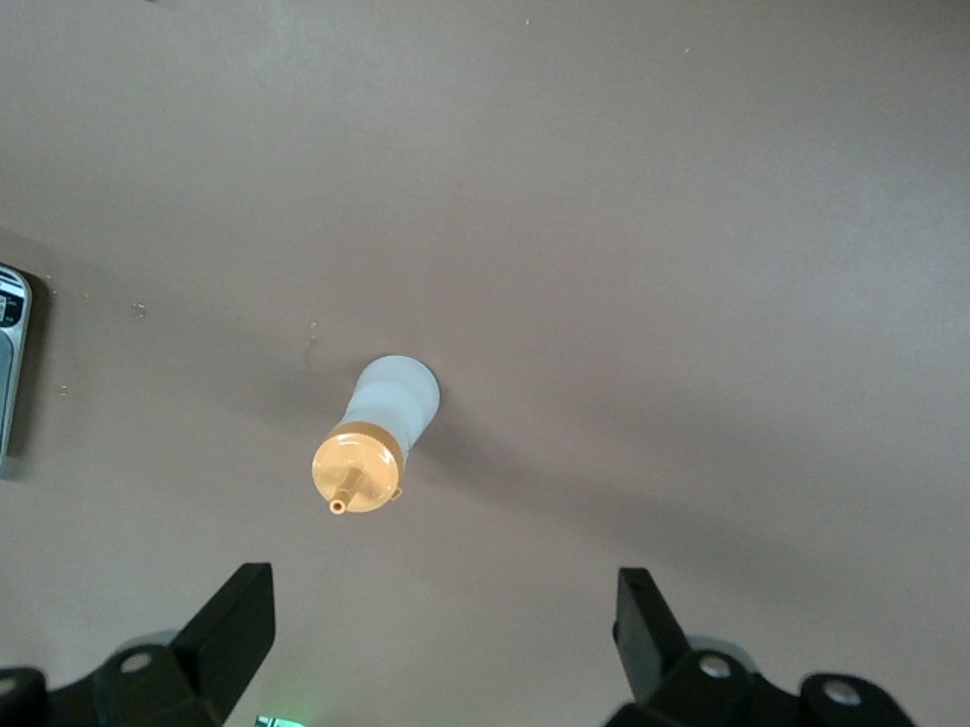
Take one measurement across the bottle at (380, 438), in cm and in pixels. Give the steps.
True size ≈ 4.8 cm
Endpoints: (341, 420), (409, 453)
Apparent size = √((409 - 341)² + (453 - 420)²) = 76 px
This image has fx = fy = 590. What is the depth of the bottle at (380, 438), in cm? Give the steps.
Depth = focal length · true size / apparent size = 590 · 4.8 / 76 = 37.3 cm
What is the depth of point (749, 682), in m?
0.100
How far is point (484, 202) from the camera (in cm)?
46.1
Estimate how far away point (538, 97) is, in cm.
43.9
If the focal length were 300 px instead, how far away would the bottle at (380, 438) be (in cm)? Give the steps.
Depth = focal length · true size / apparent size = 300 · 4.8 / 76 = 18.9 cm
